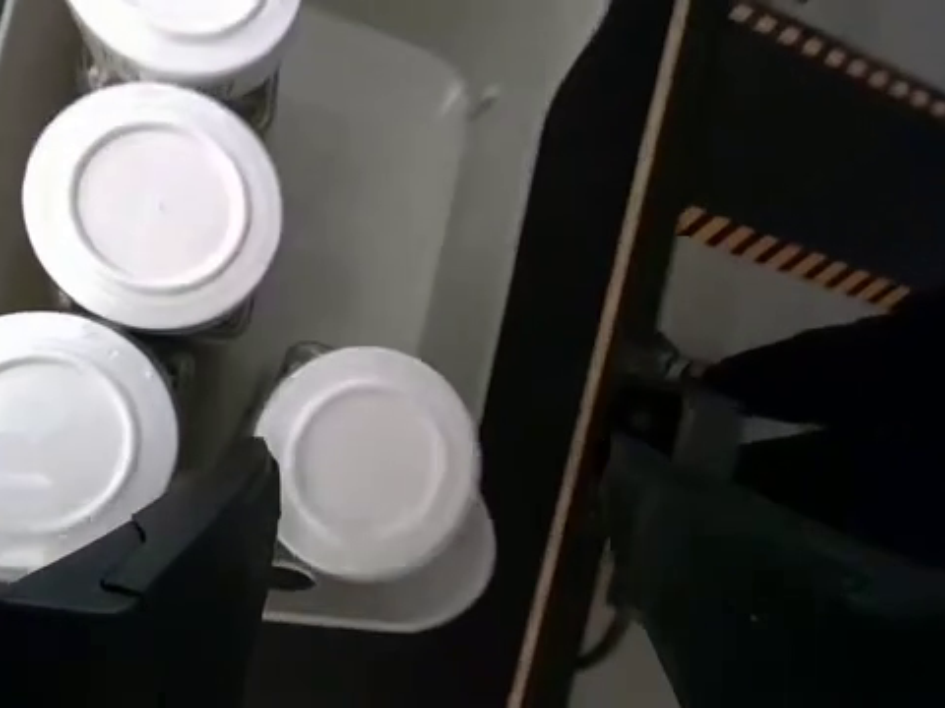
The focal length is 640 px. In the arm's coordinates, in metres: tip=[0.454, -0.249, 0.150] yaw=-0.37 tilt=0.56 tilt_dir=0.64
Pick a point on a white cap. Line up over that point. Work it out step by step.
White cap: at (152, 193)
Where the gripper would land: (418, 469)
Offset right in the picture ≈ -0.049 m
Offset up in the picture ≈ 0.048 m
Picture right, in the arm's axes = (cos(yaw), sin(yaw)) = (cos(-0.37), sin(-0.37)) = (0.932, -0.362)
Picture up, in the arm's axes = (-sin(yaw), cos(yaw)) = (0.362, 0.932)
Move = offset right × picture right + offset up × picture up = -0.049 × (0.932, -0.362) + 0.048 × (0.362, 0.932) = (-0.028, 0.062) m
Target = tip + move = (0.454, -0.249) + (-0.028, 0.062) = (0.426, -0.187) m
Length of the move = √((-0.028)² + 0.062²) = 0.068 m
Lined up already (within 0.02 m)? 0.068 ≥ 0.02, so no
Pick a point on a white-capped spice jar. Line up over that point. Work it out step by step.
White-capped spice jar: at (363, 421)
Where the gripper would land: (418, 469)
Offset right in the picture ≈ -0.010 m
Offset up in the picture ≈ 0.008 m
Picture right, in the arm's axes = (cos(yaw), sin(yaw)) = (cos(-0.37), sin(-0.37)) = (0.932, -0.362)
Picture up, in the arm's axes = (-sin(yaw), cos(yaw)) = (0.362, 0.932)
Move = offset right × picture right + offset up × picture up = -0.010 × (0.932, -0.362) + 0.008 × (0.362, 0.932) = (-0.006, 0.011) m
Target = tip + move = (0.454, -0.249) + (-0.006, 0.011) = (0.448, -0.238) m
Length of the move = √((-0.006)² + 0.011²) = 0.013 m
Lined up already (within 0.02 m)? 0.013 < 0.02, so yes
